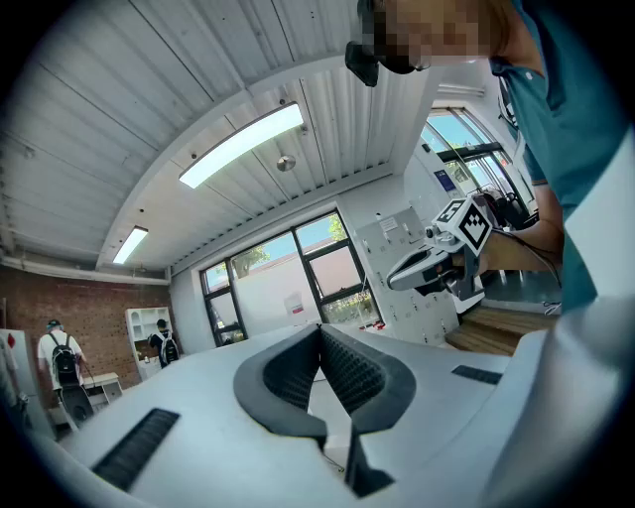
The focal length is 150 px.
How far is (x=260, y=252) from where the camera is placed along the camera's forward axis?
139.79 inches

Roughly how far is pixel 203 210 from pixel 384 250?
313.6cm

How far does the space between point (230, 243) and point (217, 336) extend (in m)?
2.618

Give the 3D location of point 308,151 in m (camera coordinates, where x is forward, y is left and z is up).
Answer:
(2.022, 0.154, 1.526)

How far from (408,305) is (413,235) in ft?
3.465

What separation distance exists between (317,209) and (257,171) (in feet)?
4.710

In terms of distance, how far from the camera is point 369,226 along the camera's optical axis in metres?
2.258

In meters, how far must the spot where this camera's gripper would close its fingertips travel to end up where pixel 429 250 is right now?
0.237

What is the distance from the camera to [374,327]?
2354mm

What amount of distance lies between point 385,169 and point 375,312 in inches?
119.14

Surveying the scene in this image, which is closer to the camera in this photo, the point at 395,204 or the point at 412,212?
the point at 412,212

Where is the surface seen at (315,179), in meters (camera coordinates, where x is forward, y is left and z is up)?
(2.698, 0.061, 1.391)

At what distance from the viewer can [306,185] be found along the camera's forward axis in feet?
9.115

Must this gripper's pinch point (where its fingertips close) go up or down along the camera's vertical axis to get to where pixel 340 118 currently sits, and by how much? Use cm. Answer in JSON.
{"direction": "up", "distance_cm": 186.7}

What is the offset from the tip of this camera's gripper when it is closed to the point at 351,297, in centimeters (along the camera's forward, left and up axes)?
(288.2, -68.8, -89.6)

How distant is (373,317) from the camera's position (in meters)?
2.814

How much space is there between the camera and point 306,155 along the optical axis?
208.9 centimetres

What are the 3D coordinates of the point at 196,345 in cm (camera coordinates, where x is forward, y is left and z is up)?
(304.3, 334.3, -260.6)

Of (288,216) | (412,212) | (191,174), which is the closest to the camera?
(191,174)

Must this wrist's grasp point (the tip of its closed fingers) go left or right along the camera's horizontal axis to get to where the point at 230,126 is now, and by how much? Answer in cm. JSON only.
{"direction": "left", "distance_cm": 97.3}

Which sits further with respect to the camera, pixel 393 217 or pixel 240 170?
pixel 393 217

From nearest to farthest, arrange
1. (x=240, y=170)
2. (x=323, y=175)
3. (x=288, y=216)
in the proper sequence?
(x=240, y=170)
(x=323, y=175)
(x=288, y=216)

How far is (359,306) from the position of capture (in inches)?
115.22

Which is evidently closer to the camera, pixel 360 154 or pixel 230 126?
pixel 230 126

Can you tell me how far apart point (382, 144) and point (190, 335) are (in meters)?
6.559

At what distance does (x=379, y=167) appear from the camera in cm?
284.3

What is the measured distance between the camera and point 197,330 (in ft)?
10.202
